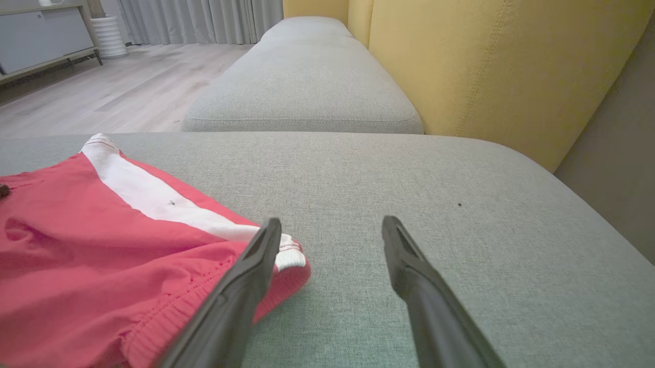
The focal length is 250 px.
| Euclidean pixel (196, 74)–pixel (251, 127) (m) | 1.99 |
| distance from camera to pixel (251, 127) (m) | 0.53 |
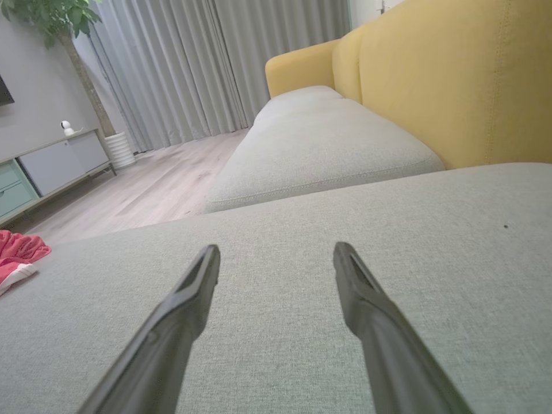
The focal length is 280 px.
| Euclidean pixel (81, 344)–pixel (15, 314) (m) | 0.16 |
| distance from camera to pixel (71, 153) (m) | 2.48 |
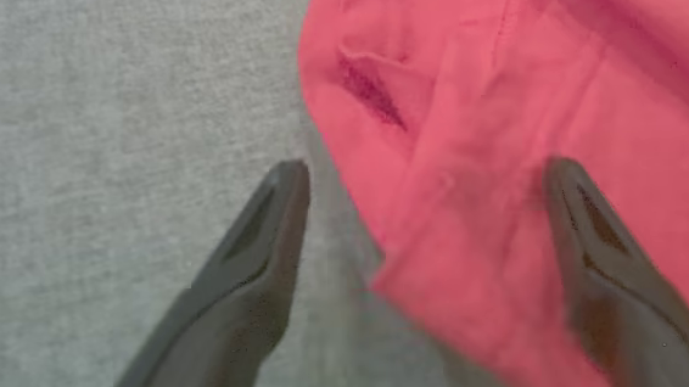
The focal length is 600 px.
| Euclidean pixel (341, 234)–pixel (640, 22) (m) | 0.08 |
| distance from camera to pixel (140, 325) (m) | 0.11 |
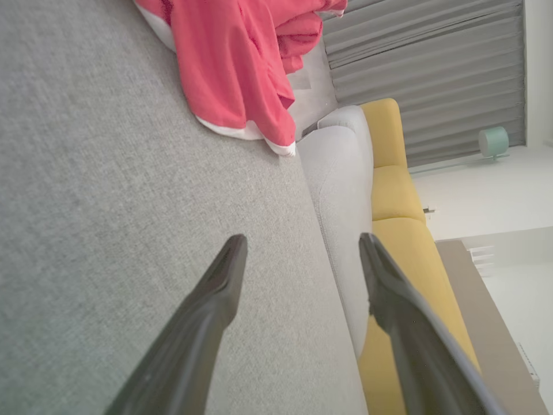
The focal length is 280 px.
| Euclidean pixel (417, 250)–pixel (127, 363) (m) | 1.42 |
| distance from camera to pixel (502, 100) (m) | 3.01 |
